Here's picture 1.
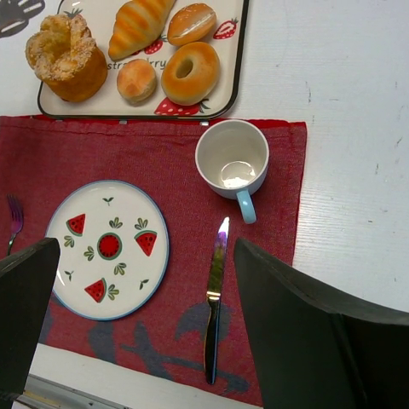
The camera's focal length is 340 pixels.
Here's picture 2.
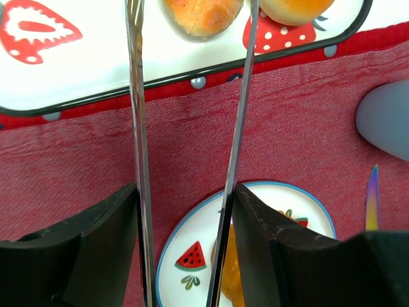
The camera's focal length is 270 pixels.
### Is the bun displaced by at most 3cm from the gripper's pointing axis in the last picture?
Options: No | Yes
No

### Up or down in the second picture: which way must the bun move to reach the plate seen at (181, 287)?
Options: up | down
down

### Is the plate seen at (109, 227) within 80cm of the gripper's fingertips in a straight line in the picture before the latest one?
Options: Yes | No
Yes

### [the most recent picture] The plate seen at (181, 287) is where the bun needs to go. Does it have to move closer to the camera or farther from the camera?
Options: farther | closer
farther

